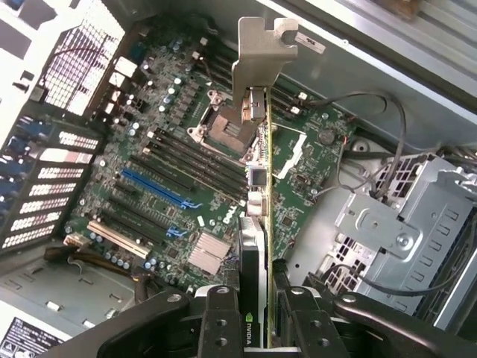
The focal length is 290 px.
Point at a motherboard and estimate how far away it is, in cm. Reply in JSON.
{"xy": [161, 203], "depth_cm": 38.9}
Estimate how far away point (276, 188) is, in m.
0.39
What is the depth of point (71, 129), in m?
0.31
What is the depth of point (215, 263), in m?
0.39
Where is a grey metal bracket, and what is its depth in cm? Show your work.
Location: (368, 221)
Edges: (342, 208), (414, 246)
Span in pixels = sqrt((414 - 342)**2 + (246 - 208)**2) = 81 px
Physical span ~ 8.9 cm
Depth = focal length * physical span / span in pixels = 290 * 8.9 / 81 = 31.9 cm
